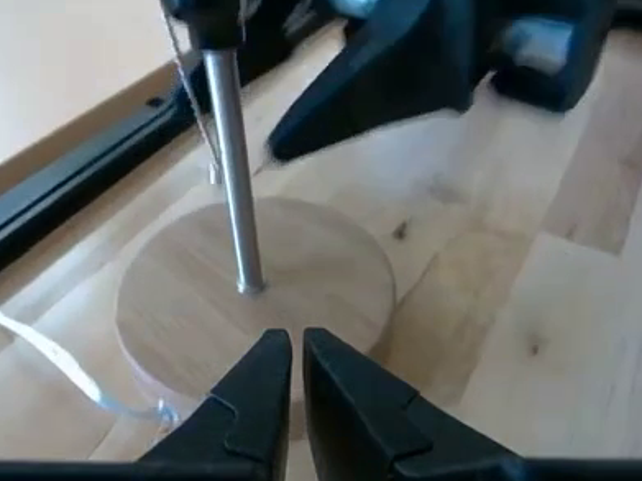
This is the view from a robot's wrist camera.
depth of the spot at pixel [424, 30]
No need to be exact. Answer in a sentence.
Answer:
The estimated depth of the spot at pixel [424, 30] from the camera is 18 centimeters.
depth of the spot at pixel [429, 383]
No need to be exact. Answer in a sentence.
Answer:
The estimated depth of the spot at pixel [429, 383] from the camera is 26 centimeters.
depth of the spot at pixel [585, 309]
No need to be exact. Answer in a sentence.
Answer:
The estimated depth of the spot at pixel [585, 309] from the camera is 29 centimeters.
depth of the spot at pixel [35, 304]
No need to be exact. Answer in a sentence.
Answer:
The estimated depth of the spot at pixel [35, 304] from the camera is 29 centimeters.
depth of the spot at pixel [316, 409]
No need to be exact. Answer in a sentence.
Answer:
The estimated depth of the spot at pixel [316, 409] from the camera is 9 centimeters.
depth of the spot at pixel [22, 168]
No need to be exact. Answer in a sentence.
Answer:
The estimated depth of the spot at pixel [22, 168] from the camera is 45 centimeters.
